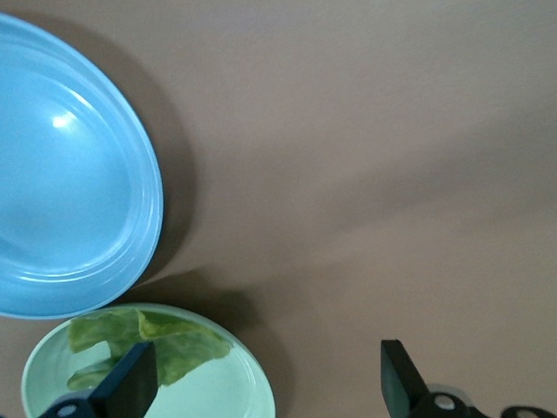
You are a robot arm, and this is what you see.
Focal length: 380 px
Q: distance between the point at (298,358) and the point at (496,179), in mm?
about 202 millimeters
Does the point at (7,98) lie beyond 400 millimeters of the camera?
no
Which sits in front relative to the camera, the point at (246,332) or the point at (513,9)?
the point at (513,9)
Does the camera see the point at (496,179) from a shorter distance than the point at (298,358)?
yes
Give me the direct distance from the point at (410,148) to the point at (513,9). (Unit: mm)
about 97 millimeters
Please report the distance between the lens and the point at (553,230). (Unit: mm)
about 260 millimeters
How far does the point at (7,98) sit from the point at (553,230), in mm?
about 373 millimeters
